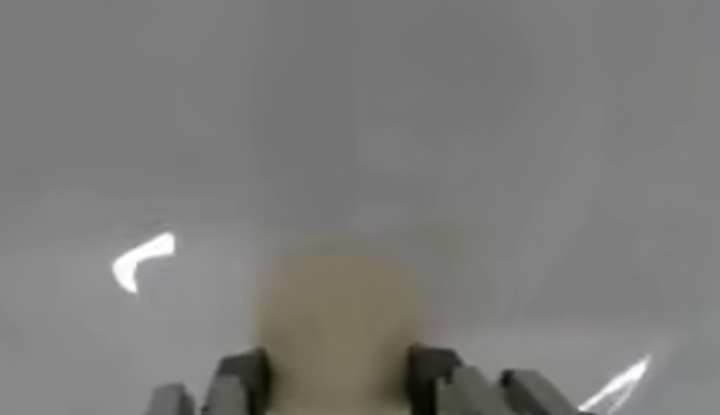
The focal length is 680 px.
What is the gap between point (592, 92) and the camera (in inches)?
10.13

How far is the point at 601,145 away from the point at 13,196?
216mm

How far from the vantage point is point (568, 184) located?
26.2 cm

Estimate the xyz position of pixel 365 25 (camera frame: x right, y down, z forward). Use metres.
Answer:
(0.001, -0.063, 0.233)

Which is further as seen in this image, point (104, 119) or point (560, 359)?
point (560, 359)

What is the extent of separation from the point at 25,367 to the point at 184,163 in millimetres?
93

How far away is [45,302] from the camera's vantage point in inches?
9.18

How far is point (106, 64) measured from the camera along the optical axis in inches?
8.87

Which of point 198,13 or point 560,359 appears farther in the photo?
point 560,359

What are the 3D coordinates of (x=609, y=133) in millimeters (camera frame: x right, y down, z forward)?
(93, -28, 262)

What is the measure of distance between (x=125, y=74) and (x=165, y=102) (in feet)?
0.055

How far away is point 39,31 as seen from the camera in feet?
0.721

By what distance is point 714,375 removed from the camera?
0.965 feet

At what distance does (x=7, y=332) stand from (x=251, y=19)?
14.1 centimetres

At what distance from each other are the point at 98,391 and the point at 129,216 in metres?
0.067

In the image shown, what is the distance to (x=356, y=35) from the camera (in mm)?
233

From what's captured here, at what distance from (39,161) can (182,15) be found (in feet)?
0.234

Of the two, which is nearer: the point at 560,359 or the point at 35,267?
the point at 35,267

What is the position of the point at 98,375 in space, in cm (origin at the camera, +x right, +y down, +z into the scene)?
(-9.7, 6.2, 24.2)

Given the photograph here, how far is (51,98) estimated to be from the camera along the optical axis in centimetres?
22.4

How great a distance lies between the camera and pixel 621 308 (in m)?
0.274
